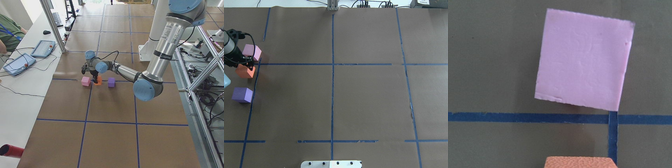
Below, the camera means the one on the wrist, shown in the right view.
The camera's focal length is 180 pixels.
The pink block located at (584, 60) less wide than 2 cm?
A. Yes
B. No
B
